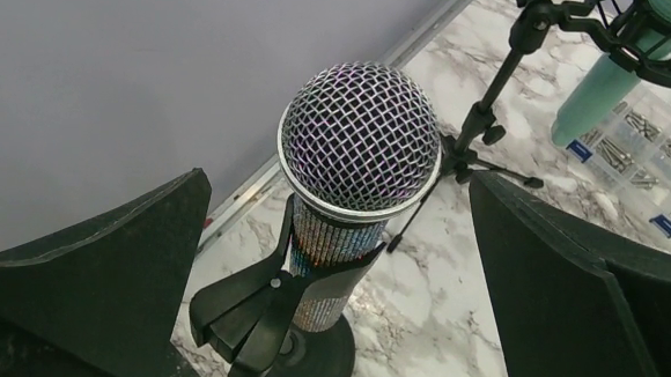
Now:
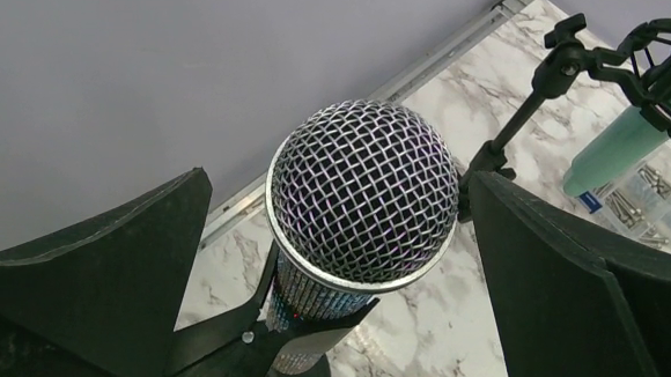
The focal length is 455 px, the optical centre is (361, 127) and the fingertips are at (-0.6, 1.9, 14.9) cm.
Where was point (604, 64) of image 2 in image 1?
[572, 15]
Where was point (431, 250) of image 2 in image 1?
[420, 178]
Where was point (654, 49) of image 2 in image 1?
out of view
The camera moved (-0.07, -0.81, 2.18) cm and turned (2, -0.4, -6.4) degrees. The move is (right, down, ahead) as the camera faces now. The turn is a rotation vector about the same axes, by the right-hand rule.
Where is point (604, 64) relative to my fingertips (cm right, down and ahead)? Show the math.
Same point in image 1: (572, 15)
Lens distortion: small
Corrected for the turn = (572, 15) rotated by (-2, 0.4, 6.4) degrees = (585, 56)
Disparity in x = 585 - 604 = -19 px
Pixels from centre = 585 - 361 = 224 px
Depth = (focal length * move right - pixels from centre * move ahead) / disparity = (455 * (-0.07) - 224 * 2.18) / (-19) = (-31.85 - 488.32) / (-19) = -520.17 / (-19) = 27.4 cm
Right of the camera ~ 14.8 cm
Down from the camera ~ -3.8 cm
Offset = (right, down, depth) - fingertips = (14.8, -3.8, 27.4) - (-0.6, 1.9, 14.9) = (15.4, -5.7, 12.5) cm
Between the fingers? no
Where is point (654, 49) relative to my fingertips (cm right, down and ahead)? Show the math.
Same point in image 1: out of view, so can't triangulate
Depth ~ 28.7 cm
Right of the camera ~ 18.7 cm
Down from the camera ~ -5.0 cm
Offset = (right, down, depth) - fingertips = (18.7, -5.0, 28.7) - (-0.6, 1.9, 14.9) = (19.3, -6.9, 13.8) cm
Between the fingers? no
